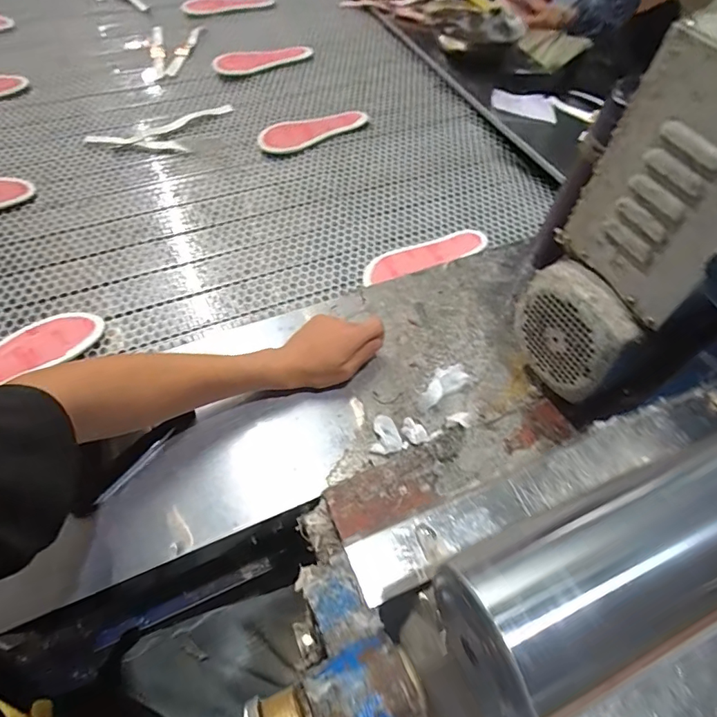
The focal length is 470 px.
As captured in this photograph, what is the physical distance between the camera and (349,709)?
0.17 metres

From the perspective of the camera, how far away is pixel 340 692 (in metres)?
0.18

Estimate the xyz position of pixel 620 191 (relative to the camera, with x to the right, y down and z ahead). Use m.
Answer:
(0.236, -0.150, 0.426)

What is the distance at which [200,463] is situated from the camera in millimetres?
525

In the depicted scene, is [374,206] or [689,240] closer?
[689,240]

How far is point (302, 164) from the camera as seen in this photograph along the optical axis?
2.876 ft

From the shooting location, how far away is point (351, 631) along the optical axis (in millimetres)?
207

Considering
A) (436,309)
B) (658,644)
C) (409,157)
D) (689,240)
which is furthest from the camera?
(409,157)

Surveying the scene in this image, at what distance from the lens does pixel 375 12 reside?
1204 millimetres

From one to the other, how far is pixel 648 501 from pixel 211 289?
66.0 centimetres

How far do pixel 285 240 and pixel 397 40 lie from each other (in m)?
0.74

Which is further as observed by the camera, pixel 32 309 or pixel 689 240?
pixel 32 309

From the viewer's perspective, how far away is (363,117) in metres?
0.95

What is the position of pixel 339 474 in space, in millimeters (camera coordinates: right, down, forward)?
(-21, 128, 522)

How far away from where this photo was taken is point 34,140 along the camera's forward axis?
0.90 meters

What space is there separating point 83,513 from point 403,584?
1.350 ft

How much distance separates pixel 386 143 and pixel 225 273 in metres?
0.43

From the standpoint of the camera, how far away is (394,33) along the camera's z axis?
1.17 metres

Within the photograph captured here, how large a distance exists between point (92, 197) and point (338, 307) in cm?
49.1

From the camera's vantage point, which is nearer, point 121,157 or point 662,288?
point 662,288

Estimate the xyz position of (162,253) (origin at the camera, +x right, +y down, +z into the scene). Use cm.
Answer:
(-30.9, -16.5, 74.6)

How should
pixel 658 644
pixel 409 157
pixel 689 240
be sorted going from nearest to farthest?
pixel 658 644 < pixel 689 240 < pixel 409 157

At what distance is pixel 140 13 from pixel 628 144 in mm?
1307
